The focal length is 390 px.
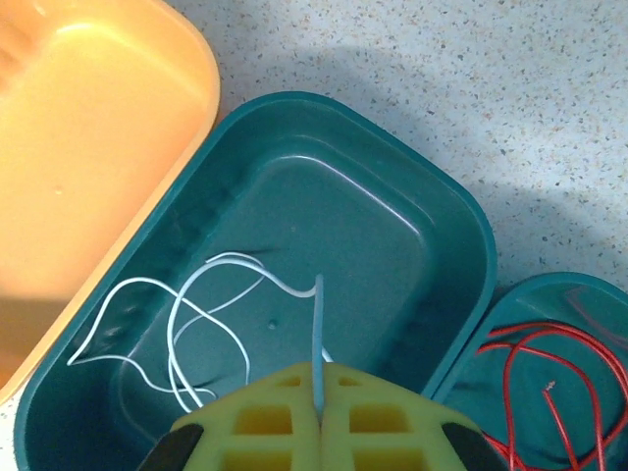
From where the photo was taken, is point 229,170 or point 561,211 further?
point 561,211

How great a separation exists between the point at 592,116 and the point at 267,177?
0.765ft

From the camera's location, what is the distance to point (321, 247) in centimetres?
25.4

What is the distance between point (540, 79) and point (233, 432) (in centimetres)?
30.7

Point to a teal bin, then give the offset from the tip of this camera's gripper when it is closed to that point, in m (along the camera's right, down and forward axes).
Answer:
(471, 231), offset (0.081, -0.039, 0.109)

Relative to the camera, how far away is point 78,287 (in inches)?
9.72

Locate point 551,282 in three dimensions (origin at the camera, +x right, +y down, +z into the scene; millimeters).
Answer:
(120, 22, 193)

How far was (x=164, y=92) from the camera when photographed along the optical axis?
0.839ft

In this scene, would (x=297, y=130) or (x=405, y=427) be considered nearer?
(x=405, y=427)

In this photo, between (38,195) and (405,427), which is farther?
(38,195)

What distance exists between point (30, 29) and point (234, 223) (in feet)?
0.581

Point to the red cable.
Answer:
(557, 416)

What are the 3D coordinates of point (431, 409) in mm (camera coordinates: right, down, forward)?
(20, 30, 67)

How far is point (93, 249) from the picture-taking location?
9.79 inches

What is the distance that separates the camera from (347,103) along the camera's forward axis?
26.5cm

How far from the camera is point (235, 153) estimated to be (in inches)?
8.61

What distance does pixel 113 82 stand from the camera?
0.256 meters

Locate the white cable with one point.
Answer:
[202,314]

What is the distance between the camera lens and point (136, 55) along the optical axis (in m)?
0.254

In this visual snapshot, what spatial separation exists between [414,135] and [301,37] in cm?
10.4
